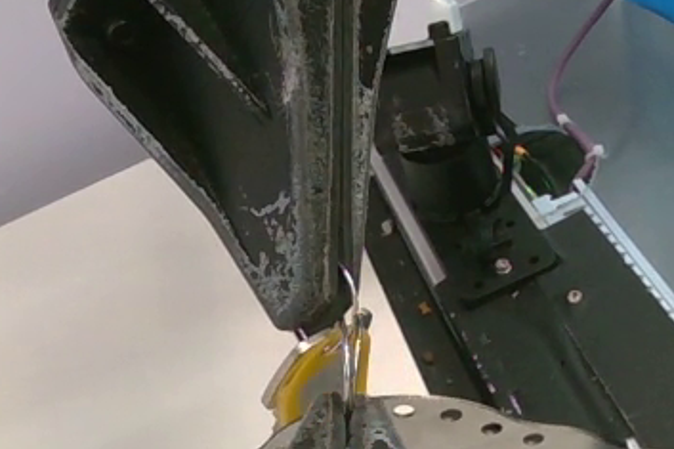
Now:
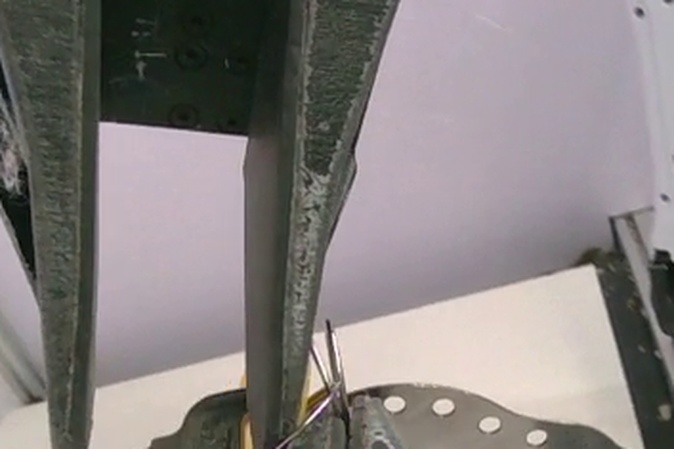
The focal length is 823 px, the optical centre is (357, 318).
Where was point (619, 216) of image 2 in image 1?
hidden
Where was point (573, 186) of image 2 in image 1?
hidden
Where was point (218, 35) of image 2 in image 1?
moved
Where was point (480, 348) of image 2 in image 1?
hidden
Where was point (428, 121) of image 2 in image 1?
out of view
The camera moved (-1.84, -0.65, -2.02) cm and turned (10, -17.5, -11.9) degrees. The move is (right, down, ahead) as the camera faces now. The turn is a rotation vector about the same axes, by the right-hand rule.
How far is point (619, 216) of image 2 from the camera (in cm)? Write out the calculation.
Same point in image 1: hidden, so can't triangulate
Estimated depth ≈ 85.4 cm
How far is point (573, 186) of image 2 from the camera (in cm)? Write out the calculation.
Same point in image 1: hidden, so can't triangulate
Estimated depth ≈ 84.3 cm
